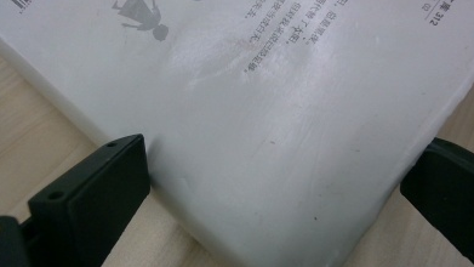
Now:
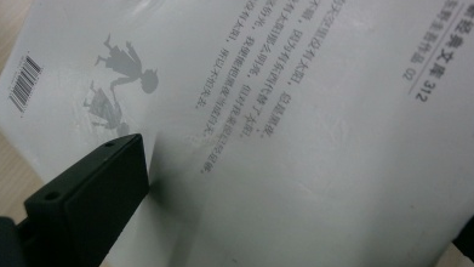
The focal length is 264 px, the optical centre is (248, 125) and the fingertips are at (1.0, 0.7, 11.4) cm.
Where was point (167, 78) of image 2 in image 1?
out of view
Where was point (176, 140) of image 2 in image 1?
[220, 42]
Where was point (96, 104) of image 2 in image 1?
[129, 8]
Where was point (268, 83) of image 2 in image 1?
[317, 3]
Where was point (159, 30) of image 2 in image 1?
out of view
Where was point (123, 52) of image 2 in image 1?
out of view
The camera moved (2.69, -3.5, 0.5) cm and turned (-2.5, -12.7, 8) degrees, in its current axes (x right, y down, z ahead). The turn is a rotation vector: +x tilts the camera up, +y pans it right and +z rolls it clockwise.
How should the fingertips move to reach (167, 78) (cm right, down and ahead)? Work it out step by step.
Same point in image 1: out of view, so can't triangulate
Depth: about 9.0 cm
Right of the camera = (x - centre x) * depth / focal length = (167 - 248) * 9.0 / 264 = -2.8 cm
Down from the camera = (y - centre y) * depth / focal length = (78 - 125) * 9.0 / 264 = -1.6 cm
Offset = (right, down, depth) - fingertips = (-2.8, -1.6, 9.0) - (1.0, 0.7, 11.4) = (-3.8, -2.3, -2.4) cm
Would the fingertips close on that exact spot? no
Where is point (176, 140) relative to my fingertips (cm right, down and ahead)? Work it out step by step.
Same point in image 1: (220, 42)
Lens distortion: small
With the camera's turn undone = (220, 42) rotated by (2.5, 12.7, -8) degrees = (266, 30)
Shift in y = 30 - 140 = -110 px
Pixels from centre = 30 - 125 = -95 px
Depth = (focal length * move down - pixels from centre * move ahead) / shift = (264 * (-3.5) - (-95) * 0.5) / (-110) = (-924 - (-47.5)) / (-110) = -876.5 / (-110) = 8.0 cm
Right of the camera = (x - centre x) * depth / focal length = (176 - 248) * 8.0 / 264 = -2.2 cm
Down from the camera = (y - centre y) * depth / focal length = (140 - 125) * 8.0 / 264 = 0.5 cm
Offset = (right, down, depth) - fingertips = (-2.2, 0.5, 8.0) - (1.0, 0.7, 11.4) = (-3.2, -0.2, -3.4) cm
Would the fingertips close on that exact spot? maybe
